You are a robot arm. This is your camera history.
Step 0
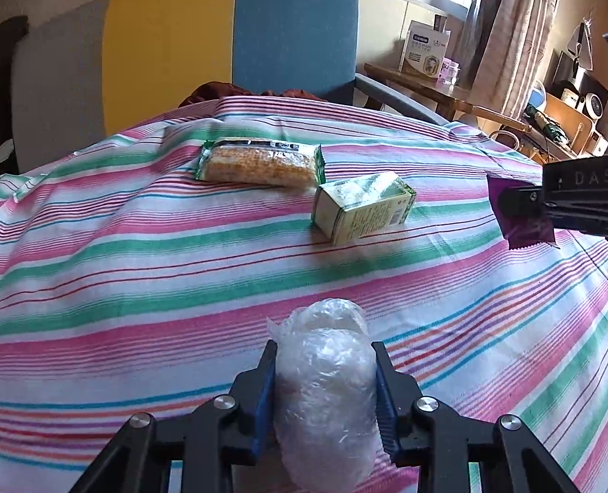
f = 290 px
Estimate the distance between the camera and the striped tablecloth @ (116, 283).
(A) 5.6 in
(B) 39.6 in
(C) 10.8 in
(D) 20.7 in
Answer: A
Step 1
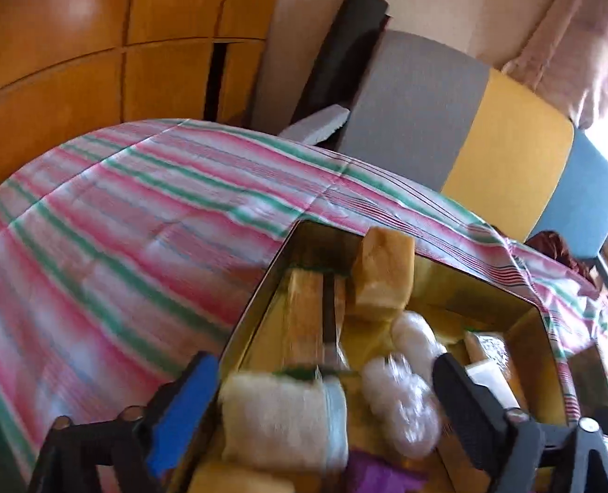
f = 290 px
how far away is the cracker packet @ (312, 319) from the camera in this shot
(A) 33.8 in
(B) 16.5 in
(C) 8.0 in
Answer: C
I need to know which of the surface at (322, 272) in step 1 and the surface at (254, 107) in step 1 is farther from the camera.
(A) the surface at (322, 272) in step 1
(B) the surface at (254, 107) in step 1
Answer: B
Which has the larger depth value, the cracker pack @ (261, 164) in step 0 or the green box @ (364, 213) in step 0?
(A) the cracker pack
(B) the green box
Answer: A
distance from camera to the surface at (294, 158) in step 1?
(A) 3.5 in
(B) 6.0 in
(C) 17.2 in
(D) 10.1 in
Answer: C
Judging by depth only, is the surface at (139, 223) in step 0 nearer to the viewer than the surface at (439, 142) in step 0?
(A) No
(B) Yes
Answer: B
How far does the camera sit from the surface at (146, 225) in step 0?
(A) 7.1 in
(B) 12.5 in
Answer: A
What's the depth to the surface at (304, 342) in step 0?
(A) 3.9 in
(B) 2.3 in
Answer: A
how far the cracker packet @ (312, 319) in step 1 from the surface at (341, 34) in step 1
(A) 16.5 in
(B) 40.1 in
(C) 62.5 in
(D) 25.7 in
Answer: B
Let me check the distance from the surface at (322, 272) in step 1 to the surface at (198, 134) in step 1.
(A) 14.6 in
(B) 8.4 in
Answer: A
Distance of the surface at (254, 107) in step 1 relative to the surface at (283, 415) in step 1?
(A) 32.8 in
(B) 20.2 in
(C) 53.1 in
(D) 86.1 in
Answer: C
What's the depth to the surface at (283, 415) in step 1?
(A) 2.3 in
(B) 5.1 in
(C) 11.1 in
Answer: B
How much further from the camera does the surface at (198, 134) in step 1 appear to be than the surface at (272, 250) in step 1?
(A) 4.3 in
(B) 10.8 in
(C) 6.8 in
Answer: C
